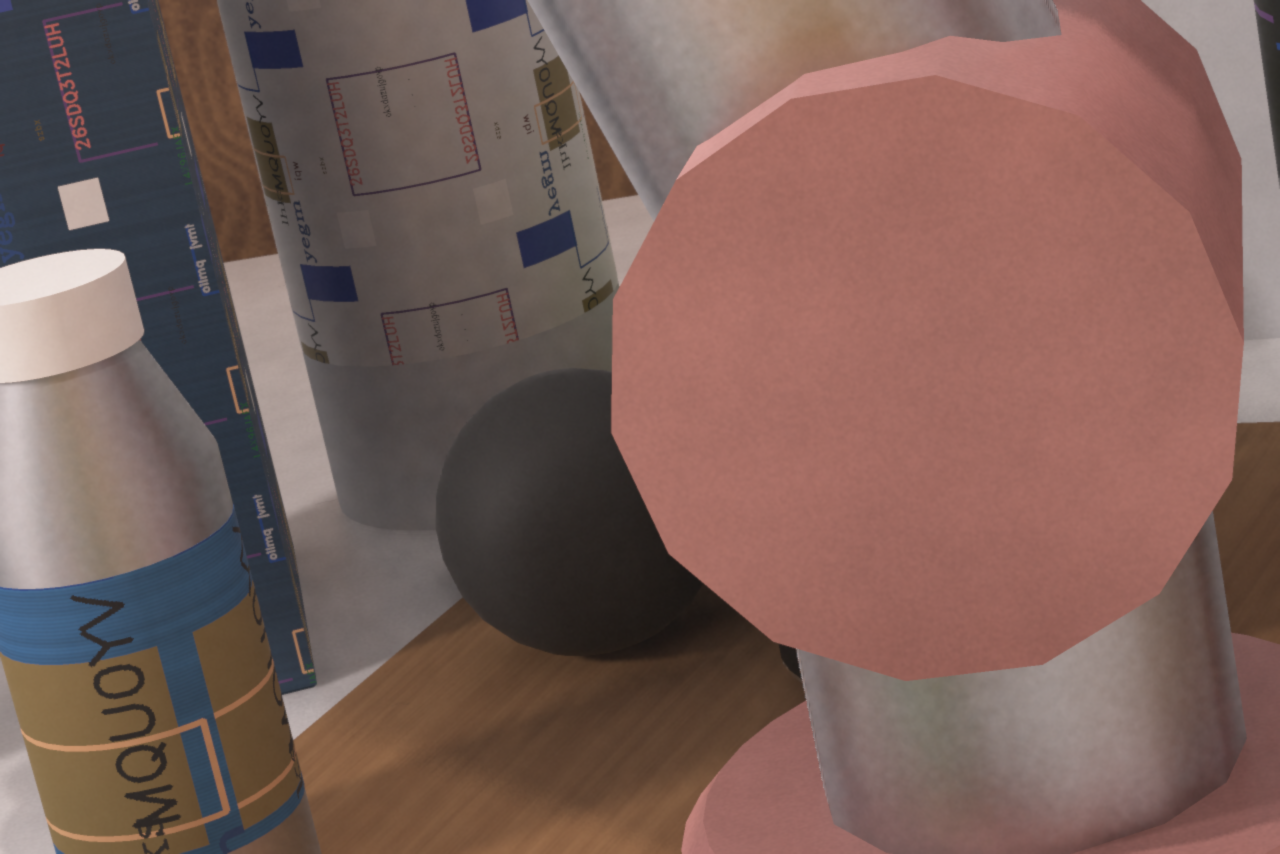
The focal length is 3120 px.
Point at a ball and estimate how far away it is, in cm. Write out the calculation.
Pixel: (555, 522)
Edge pixels: (496, 394), (607, 652)
Apparent size = sqrt((607 - 496)^2 + (652 - 394)^2) = 281 px
True size ≈ 5.5 cm
Distance = focal length * true size / apparent size = 3120 * 5.5 / 281 = 61.1 cm
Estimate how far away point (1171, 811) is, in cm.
42.8
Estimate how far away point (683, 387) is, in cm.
39.7
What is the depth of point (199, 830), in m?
0.53
